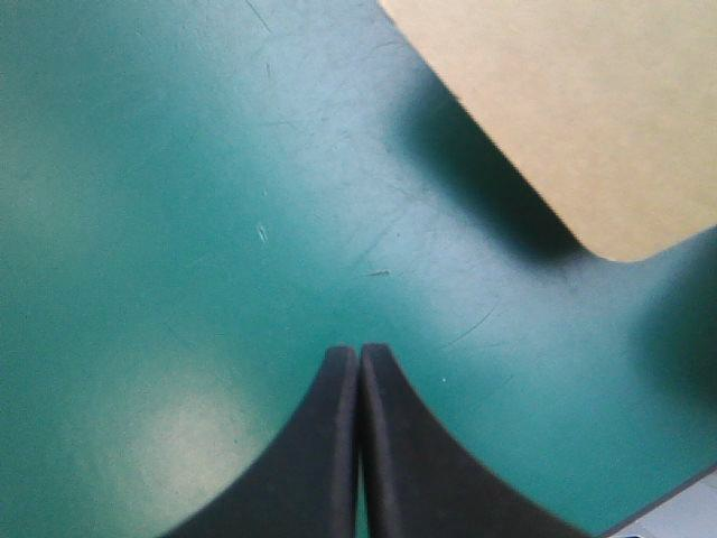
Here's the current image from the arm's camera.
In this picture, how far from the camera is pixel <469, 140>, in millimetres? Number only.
229
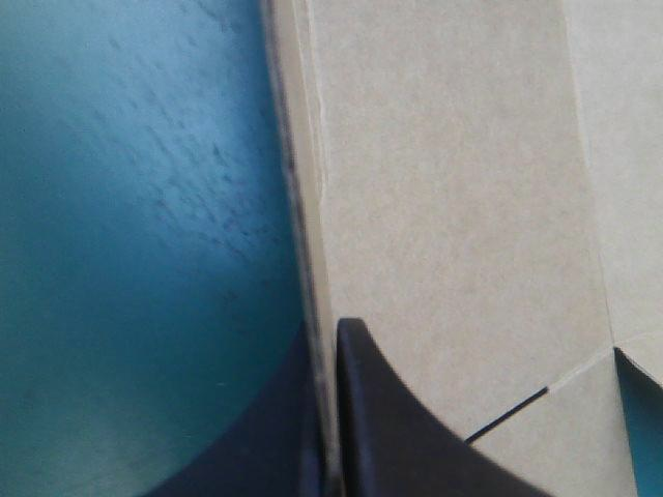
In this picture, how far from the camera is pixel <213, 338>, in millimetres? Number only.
269
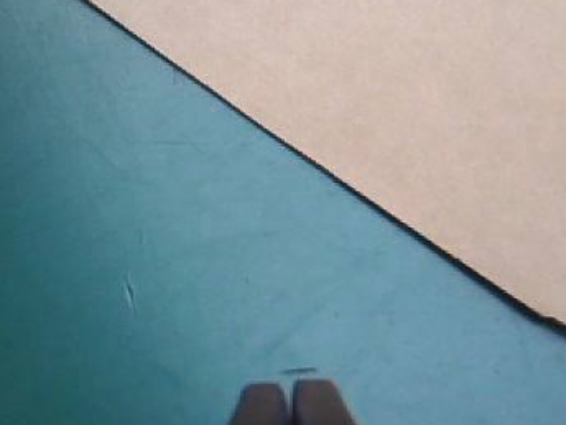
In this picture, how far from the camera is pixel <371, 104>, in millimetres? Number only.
243
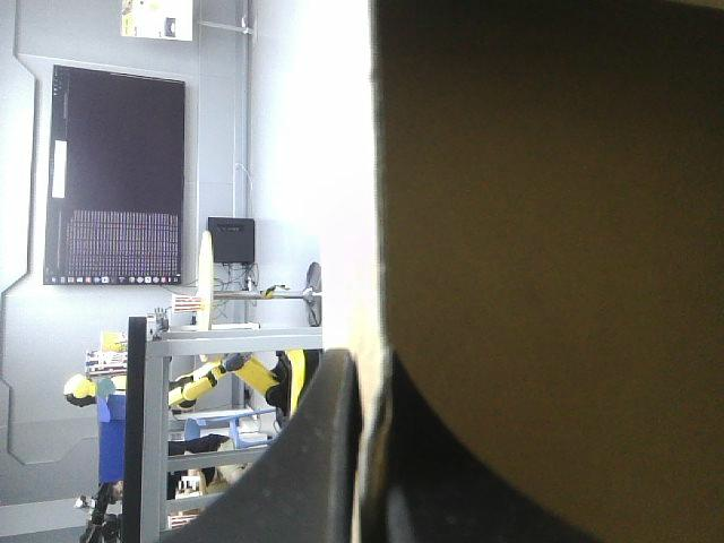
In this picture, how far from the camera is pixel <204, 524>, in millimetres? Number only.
62
